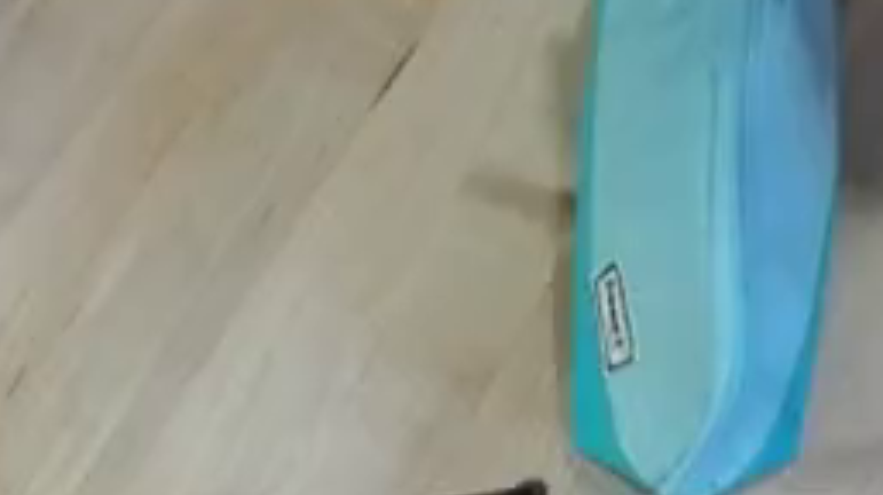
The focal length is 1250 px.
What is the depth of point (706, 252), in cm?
35.2
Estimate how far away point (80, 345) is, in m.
0.445
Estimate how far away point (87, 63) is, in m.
0.473
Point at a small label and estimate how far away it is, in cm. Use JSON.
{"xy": [613, 317], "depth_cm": 39.6}
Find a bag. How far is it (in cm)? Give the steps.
Pixel: (712, 56)
Edges: (581, 141), (835, 157)
Size in the image = sqrt((835 - 581)^2 + (157 - 141)^2) = 255 px
True size: about 8.3 cm
Depth = focal length * true size / size in the image = 1250 * 8.3 / 255 = 40.7 cm
